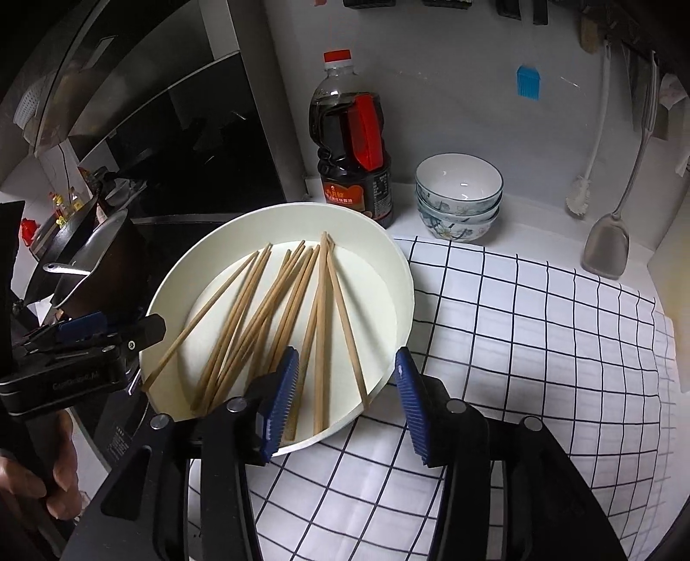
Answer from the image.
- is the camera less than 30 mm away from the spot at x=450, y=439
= no
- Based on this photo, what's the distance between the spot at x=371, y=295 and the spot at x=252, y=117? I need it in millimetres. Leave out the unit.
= 296
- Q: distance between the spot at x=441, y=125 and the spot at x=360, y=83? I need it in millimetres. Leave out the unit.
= 136
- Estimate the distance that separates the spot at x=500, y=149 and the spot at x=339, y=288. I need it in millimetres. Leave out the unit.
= 310
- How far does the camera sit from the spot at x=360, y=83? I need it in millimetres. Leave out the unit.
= 239
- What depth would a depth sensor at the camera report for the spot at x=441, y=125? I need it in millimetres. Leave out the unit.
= 305
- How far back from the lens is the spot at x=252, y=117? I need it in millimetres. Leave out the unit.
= 295
